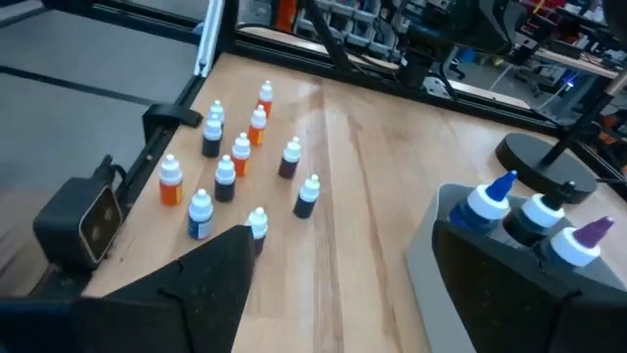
How far away from the viewer does the point at x=45, y=25 sit (mm)? Digits only.
2066
The point at x=359, y=273 to the point at x=425, y=270, how far (mm)? Digits only.
57
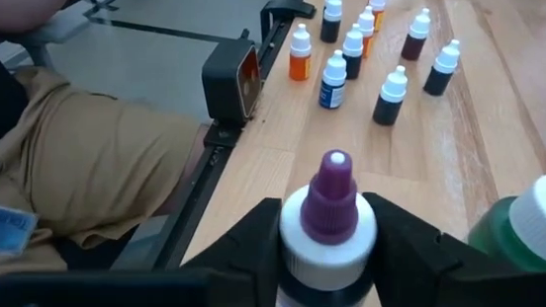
How far away from the viewer does the point at x=244, y=8 sit (mm)? Digits only.
2179
The point at x=310, y=293 to the point at x=417, y=169, how far (mm)? Digits only.
166
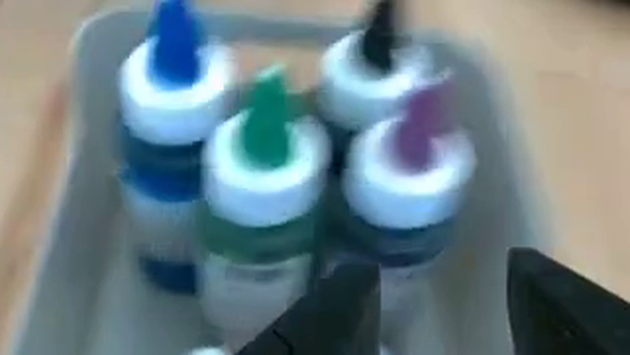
How far away from the viewer does the point at x=183, y=126 sit (mm)? Digits only.
171
The point at x=214, y=289 to the point at x=183, y=126, how far (mm)? Digits only.
49
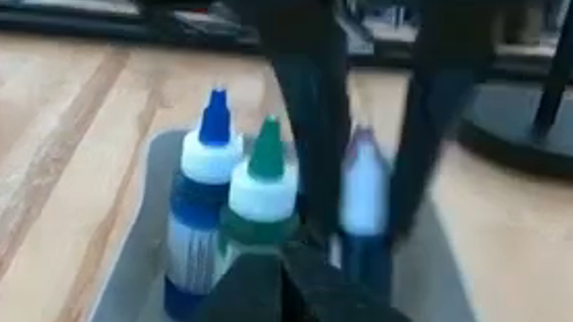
How far away from the viewer does the point at x=395, y=121 sit (mm)? Digits only.
619
The point at x=200, y=46 to the point at x=426, y=169, how far (mm)? Digits only.
568
